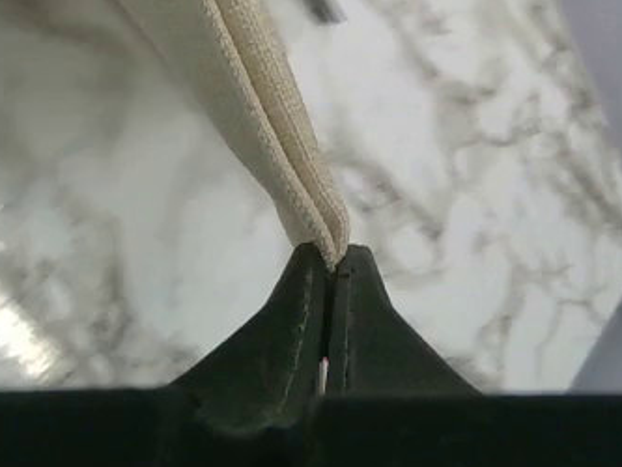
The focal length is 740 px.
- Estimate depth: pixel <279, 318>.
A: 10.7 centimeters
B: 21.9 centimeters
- A
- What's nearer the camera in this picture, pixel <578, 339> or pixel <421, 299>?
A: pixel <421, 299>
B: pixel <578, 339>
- A
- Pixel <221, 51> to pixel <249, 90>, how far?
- 1.0 centimeters
